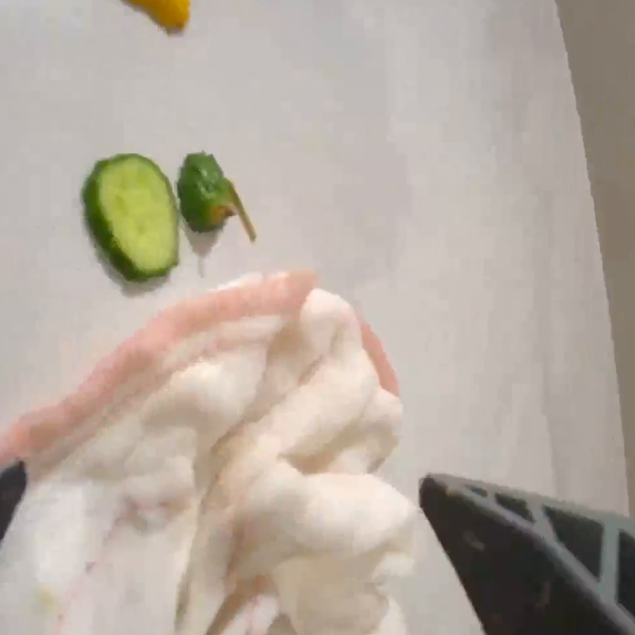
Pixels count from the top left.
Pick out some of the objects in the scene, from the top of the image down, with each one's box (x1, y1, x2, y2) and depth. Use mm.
small green leaf: [177, 153, 257, 242], 167 mm
green cucumber slice: [82, 154, 179, 282], 149 mm

